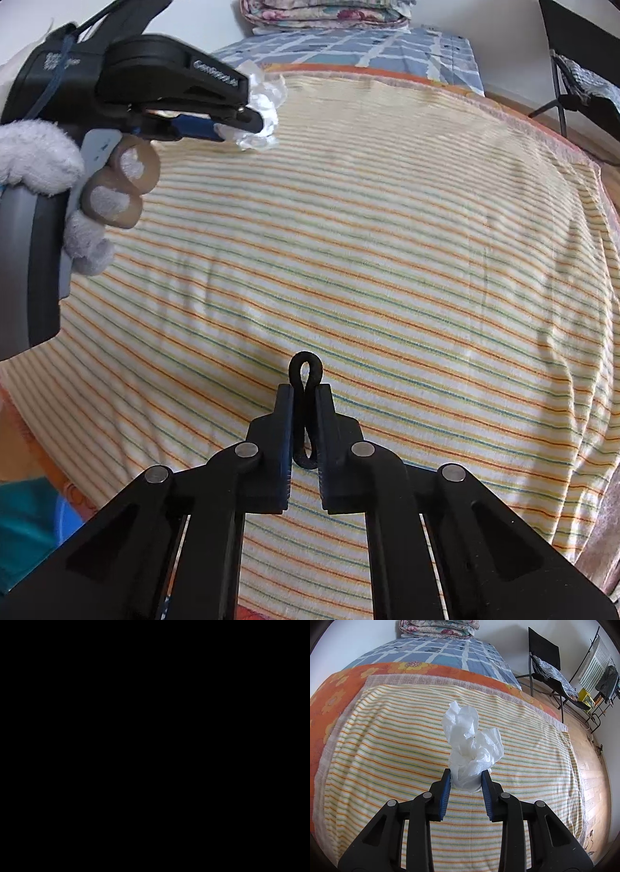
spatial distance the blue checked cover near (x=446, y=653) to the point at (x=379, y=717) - 52 cm
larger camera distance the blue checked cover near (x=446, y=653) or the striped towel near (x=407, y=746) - The blue checked cover
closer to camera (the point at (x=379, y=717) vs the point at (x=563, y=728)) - The point at (x=379, y=717)
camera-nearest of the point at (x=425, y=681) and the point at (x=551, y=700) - The point at (x=425, y=681)
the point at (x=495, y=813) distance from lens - 6 cm
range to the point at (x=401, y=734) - 15 cm
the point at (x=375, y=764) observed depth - 12 cm
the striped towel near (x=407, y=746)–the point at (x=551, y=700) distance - 177 cm
